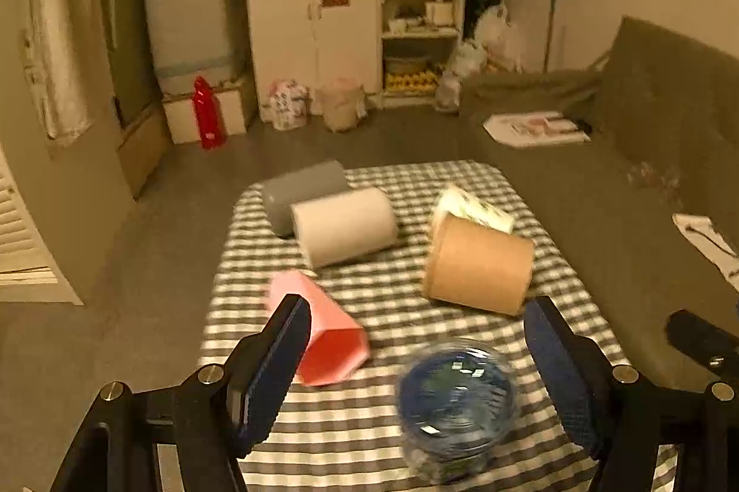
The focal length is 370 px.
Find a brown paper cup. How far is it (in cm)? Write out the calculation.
Pixel: (478, 266)
Endpoints: (429, 253), (529, 280)
Span in the image = √((529 − 429)² + (280 − 253)²) = 104 px
Real span ≈ 8.7 cm
Depth = focal length × real span ÷ span in the image = 370 × 8.7 ÷ 104 = 31.0 cm
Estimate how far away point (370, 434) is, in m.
0.239
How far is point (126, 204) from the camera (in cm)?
122.0
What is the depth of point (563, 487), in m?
0.194
